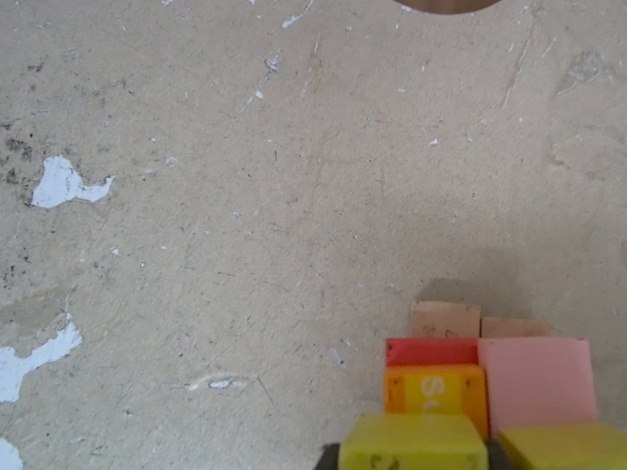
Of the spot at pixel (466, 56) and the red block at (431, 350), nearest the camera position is the red block at (431, 350).
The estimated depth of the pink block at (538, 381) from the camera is 10.1 cm.
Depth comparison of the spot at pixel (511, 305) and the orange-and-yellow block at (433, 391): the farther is the spot at pixel (511, 305).
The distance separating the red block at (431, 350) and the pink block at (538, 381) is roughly 3.2 cm.
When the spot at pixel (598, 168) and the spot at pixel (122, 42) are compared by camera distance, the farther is the spot at pixel (122, 42).
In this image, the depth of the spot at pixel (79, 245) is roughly 18.6 cm.
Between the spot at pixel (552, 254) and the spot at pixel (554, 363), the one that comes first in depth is the spot at pixel (554, 363).
